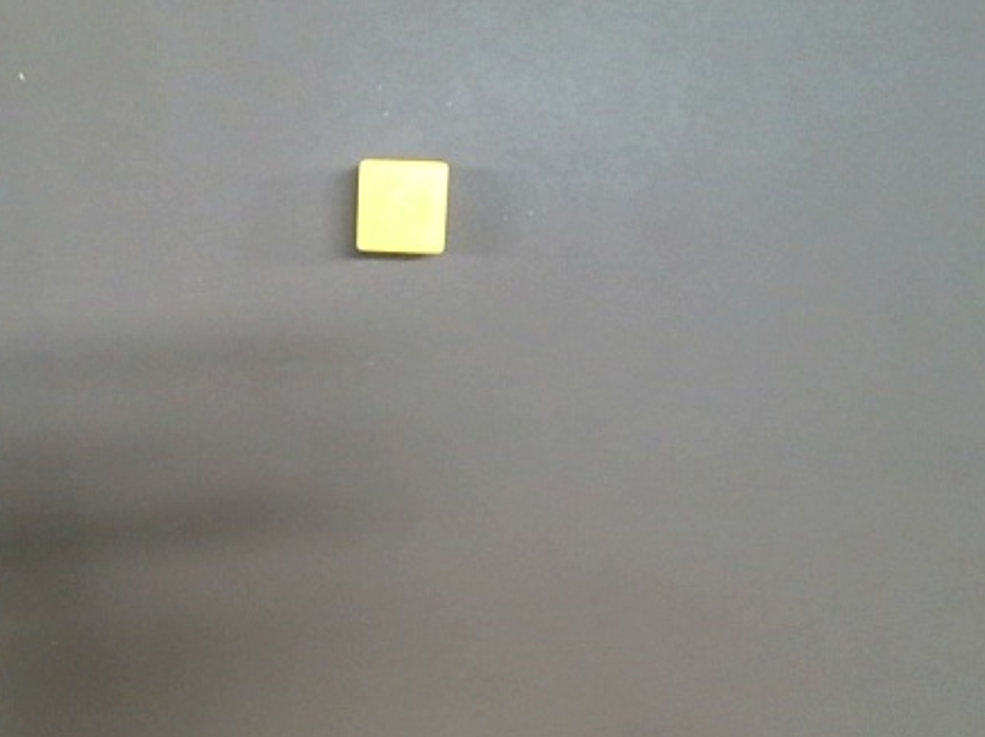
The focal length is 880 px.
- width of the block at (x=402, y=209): 53 millimetres
